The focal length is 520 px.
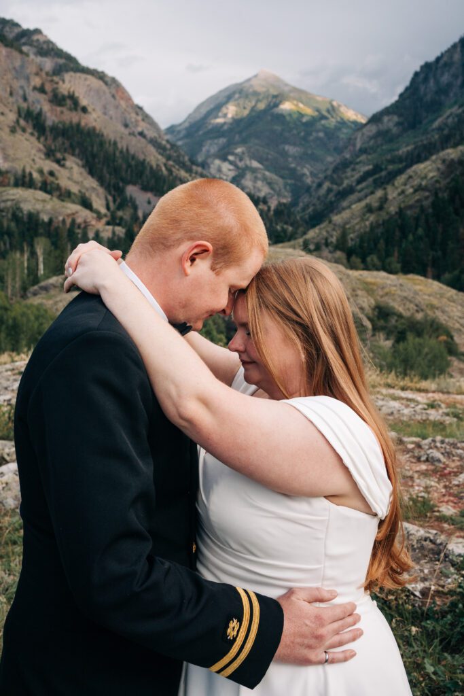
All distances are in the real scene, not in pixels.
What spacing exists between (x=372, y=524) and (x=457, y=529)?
11.0 feet

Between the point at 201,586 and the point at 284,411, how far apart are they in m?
0.62

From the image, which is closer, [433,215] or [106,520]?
[106,520]

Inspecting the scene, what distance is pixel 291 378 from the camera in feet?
7.59

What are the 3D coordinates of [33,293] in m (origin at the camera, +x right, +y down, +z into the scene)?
(-14.65, -3.99, 38.66)

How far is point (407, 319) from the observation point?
20.3 m

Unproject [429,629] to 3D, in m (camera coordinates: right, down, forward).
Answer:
(1.28, 1.82, 3.38)

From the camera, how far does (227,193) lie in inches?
81.6

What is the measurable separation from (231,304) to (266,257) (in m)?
0.29

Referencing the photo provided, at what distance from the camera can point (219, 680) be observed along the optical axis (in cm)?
193

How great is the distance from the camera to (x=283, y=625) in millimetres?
1782

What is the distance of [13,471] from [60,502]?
16.8 ft

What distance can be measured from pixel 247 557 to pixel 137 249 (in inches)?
49.5

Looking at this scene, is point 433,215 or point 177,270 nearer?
point 177,270

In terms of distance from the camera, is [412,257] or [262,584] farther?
[412,257]

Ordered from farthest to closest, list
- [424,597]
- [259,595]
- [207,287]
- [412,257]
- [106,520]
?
[412,257] > [424,597] > [207,287] > [259,595] > [106,520]

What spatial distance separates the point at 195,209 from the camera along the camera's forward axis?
6.60 ft

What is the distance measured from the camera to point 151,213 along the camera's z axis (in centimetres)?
217

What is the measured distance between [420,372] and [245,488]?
49.8 feet

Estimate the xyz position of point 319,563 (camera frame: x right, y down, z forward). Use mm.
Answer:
(320, 788, 1911)

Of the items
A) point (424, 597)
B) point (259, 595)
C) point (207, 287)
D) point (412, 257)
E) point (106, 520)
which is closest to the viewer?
point (106, 520)

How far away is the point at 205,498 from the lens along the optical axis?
6.50ft

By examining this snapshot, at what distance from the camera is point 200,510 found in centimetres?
208
